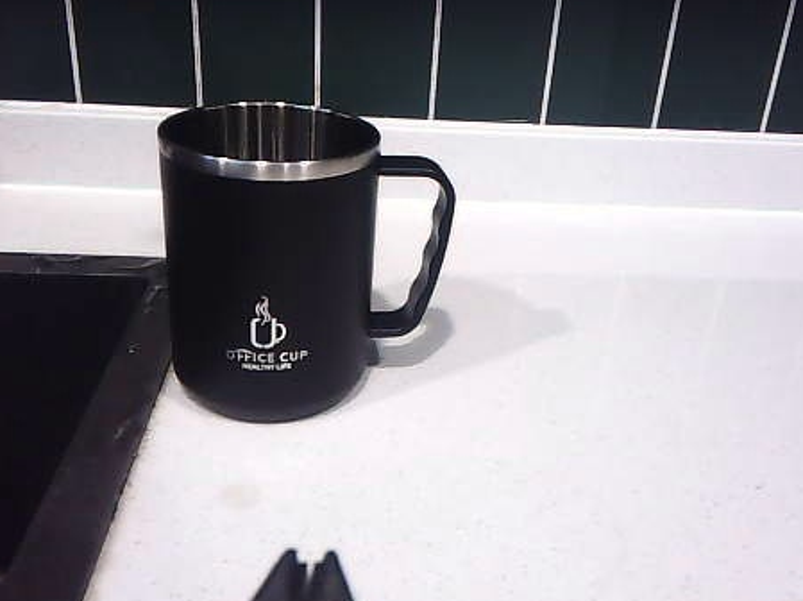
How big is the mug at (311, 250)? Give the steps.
Actual size ≈ 12.6 cm
Edges: (301, 106), (322, 407)
Apparent size = √((322 - 301)² + (407 - 106)²) = 302 px
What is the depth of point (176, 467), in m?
0.301
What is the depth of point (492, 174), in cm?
55.7
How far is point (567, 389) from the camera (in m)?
0.364
